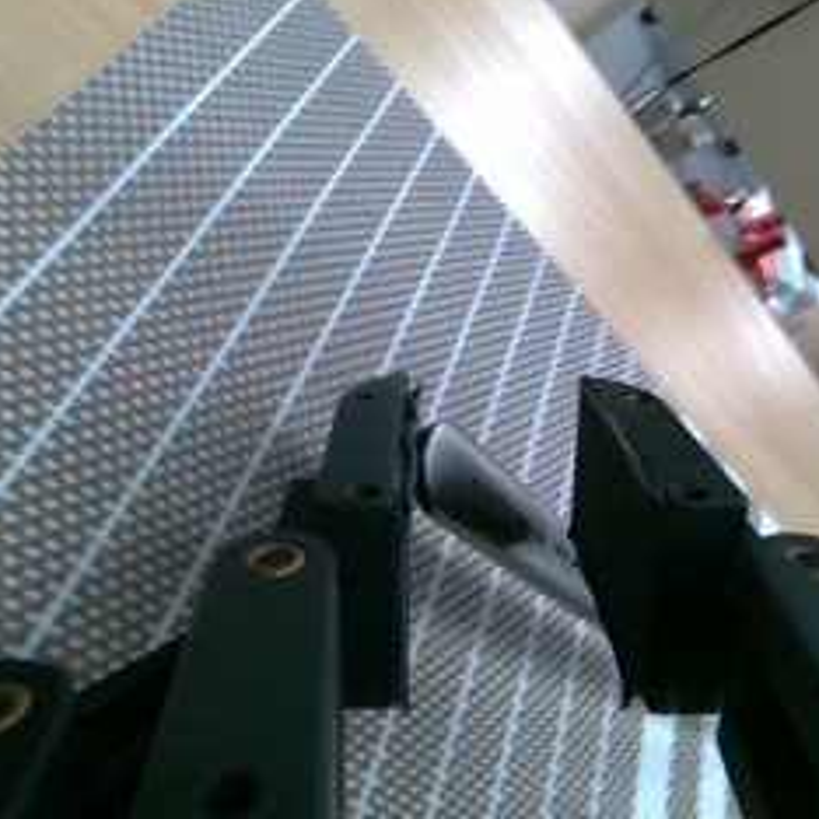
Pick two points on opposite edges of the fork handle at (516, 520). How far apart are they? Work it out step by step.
True size ≈ 1.2 cm
Edges: (487, 556), (534, 499)
Size in the image = √((534 − 487)² + (556 − 499)²) = 74 px
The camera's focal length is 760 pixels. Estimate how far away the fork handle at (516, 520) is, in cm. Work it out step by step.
Depth = focal length × true size / size in the image = 760 × 1.2 / 74 = 12.3 cm
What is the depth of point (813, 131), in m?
1.33
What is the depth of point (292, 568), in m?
0.07
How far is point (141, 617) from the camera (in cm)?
9.5
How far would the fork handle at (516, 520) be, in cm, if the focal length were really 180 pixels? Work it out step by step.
Depth = focal length × true size / size in the image = 180 × 1.2 / 74 = 2.9 cm
